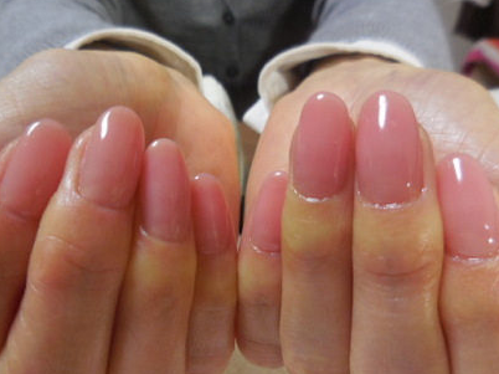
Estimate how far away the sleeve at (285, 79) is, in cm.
21.4
